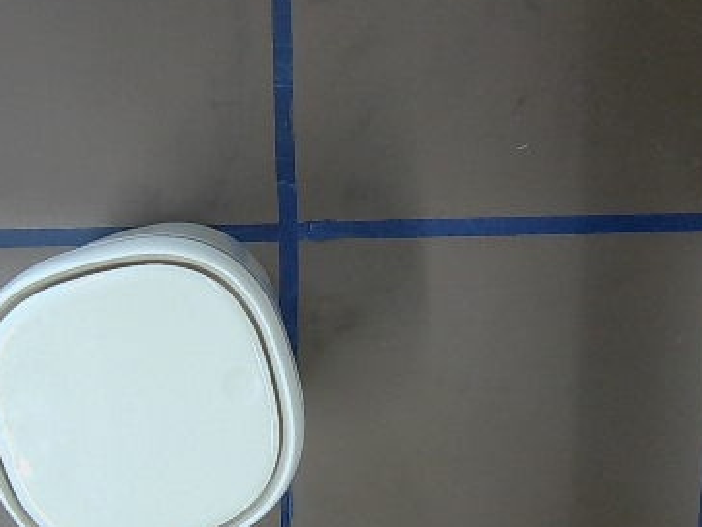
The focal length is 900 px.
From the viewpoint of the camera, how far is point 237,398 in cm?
35.2

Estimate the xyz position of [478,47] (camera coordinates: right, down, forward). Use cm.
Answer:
(6.5, -11.2, 47.4)

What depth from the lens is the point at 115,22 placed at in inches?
17.97

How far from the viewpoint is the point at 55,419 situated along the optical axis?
347mm

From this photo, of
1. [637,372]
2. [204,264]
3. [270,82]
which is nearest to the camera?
[204,264]

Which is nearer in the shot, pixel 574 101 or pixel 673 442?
pixel 574 101

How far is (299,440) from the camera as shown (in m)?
0.361

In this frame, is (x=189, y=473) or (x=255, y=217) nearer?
(x=189, y=473)

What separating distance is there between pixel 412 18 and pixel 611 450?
262 millimetres

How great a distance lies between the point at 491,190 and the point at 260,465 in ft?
0.683

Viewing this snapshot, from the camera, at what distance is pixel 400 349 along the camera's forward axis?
1.625ft

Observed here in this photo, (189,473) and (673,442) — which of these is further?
(673,442)

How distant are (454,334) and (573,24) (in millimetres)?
173

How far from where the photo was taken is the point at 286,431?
0.356 m

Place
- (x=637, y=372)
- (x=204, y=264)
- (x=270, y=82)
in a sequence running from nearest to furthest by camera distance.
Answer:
(x=204, y=264), (x=270, y=82), (x=637, y=372)

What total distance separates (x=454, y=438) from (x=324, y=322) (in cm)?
9.9

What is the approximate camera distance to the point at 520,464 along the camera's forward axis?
0.511 meters

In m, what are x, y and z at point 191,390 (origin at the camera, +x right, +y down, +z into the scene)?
(-0.063, 0.050, 0.350)

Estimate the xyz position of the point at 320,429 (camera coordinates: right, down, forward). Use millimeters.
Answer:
(-17, 93, 498)

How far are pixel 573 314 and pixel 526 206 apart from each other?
0.215ft

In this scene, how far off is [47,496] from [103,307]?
0.084 meters

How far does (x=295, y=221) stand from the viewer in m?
0.480

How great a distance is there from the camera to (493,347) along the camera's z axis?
0.499 meters
